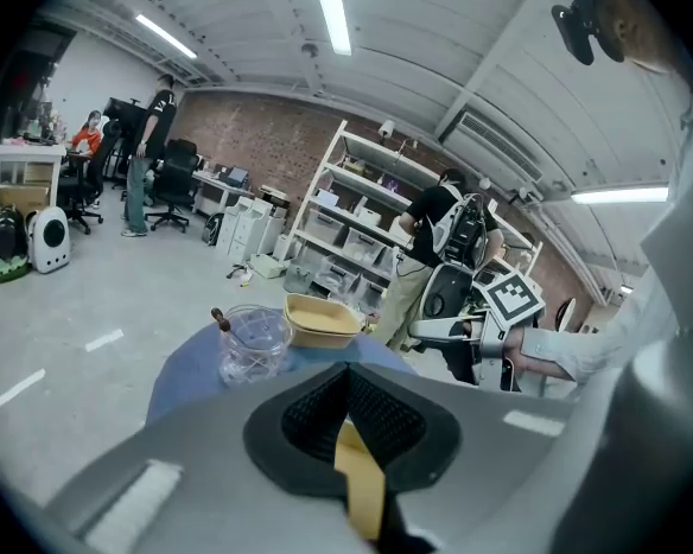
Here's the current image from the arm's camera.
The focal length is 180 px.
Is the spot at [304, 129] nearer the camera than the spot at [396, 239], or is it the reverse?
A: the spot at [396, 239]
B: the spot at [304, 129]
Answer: A
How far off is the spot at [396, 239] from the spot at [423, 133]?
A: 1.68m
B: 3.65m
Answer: A
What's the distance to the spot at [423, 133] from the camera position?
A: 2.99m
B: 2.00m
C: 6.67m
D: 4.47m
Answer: B
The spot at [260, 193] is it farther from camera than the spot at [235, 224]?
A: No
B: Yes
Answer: B
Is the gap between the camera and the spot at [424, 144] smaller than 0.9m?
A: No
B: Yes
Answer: A
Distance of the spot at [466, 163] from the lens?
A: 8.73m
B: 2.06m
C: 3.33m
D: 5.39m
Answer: B
